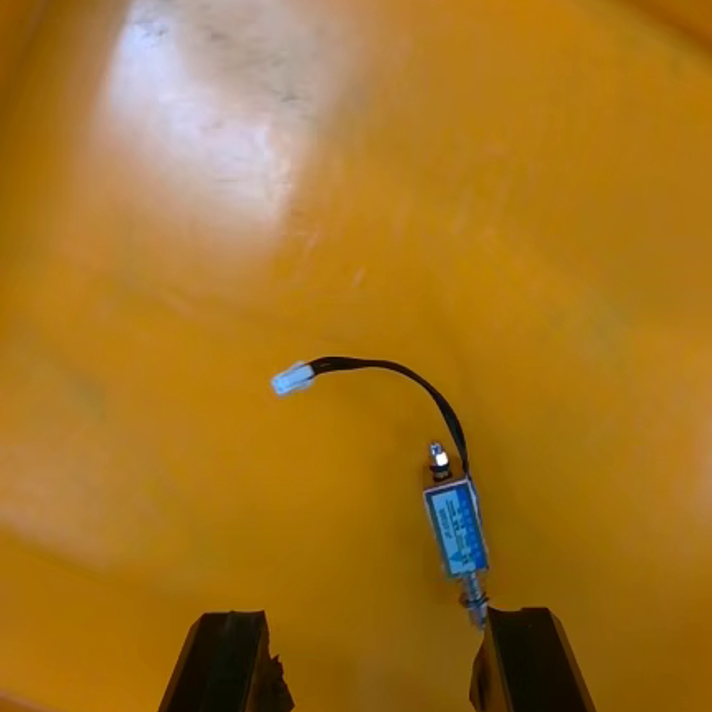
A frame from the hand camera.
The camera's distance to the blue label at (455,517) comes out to 19cm.
